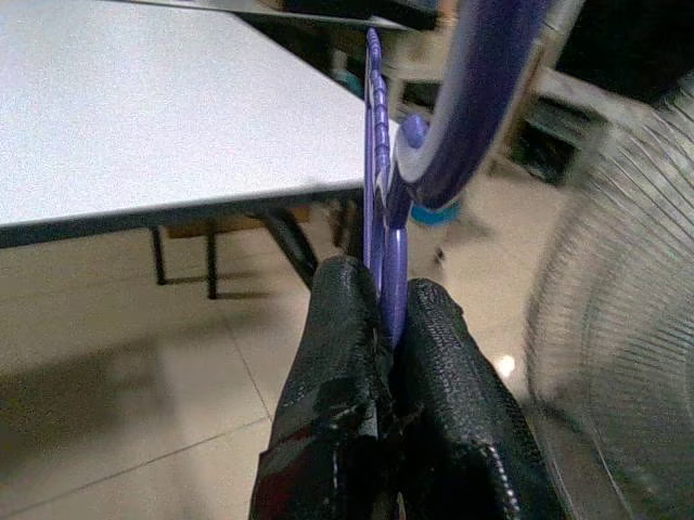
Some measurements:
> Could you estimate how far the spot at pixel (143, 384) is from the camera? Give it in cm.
Estimated at 95.4 cm.
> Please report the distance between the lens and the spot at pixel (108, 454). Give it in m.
Depth: 0.842 m.
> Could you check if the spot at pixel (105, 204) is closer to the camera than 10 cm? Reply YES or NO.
NO.
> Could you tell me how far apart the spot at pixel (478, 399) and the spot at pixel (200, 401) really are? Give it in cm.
Approximately 98.7 cm.
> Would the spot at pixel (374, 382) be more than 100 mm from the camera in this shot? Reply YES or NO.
NO.
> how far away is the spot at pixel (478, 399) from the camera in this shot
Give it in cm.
I'd estimate 6.0 cm.
